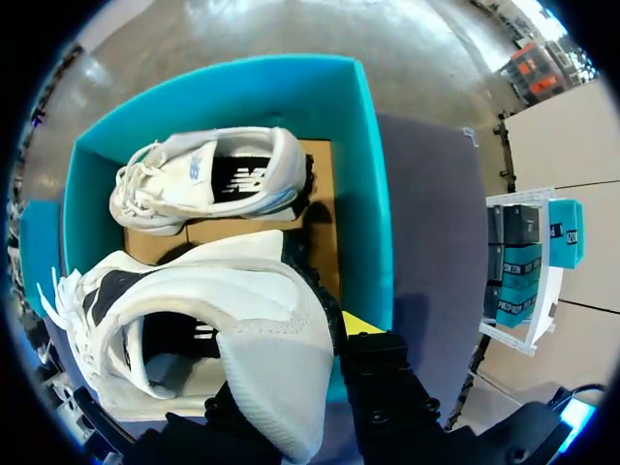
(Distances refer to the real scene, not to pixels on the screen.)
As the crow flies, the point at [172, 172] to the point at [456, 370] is 60.9 centimeters.
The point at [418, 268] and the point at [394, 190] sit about 12.7 centimeters from each other.
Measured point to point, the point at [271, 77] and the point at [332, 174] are 15.2 centimeters apart.
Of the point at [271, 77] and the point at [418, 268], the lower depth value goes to the point at [271, 77].
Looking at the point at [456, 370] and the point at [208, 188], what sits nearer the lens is the point at [208, 188].
